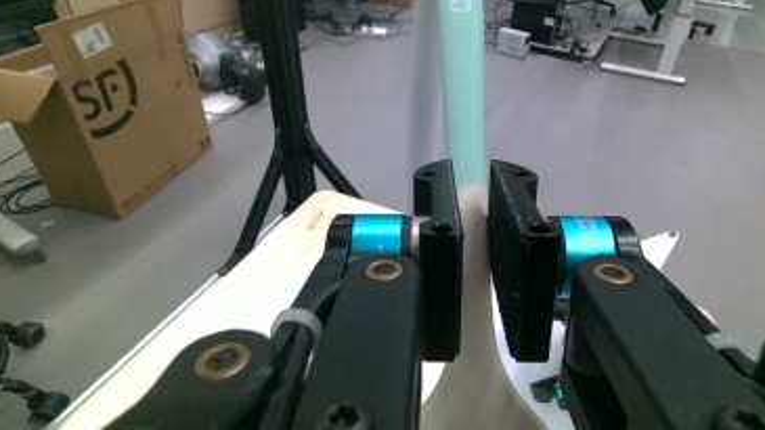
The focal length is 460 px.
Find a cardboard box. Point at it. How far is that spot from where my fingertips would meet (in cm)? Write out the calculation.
Where the fingertips would meet: pixel (468, 204), depth ≈ 11.2 cm
Cardboard box: pixel (112, 126), depth ≈ 144.4 cm
Ahead = object depth - fingertip depth = 144.4 - 11.2 = 133.2 cm
Right of the fingertips ≈ -101.6 cm
Down from the fingertips ≈ -16.7 cm
Straight-line distance = √(ahead² + right² + down²) = √(133.2² + (-101.6)² + (-16.7)²) = 168.4 cm
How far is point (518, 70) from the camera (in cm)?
277.1
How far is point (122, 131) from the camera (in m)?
1.488
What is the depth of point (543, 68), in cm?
283.3
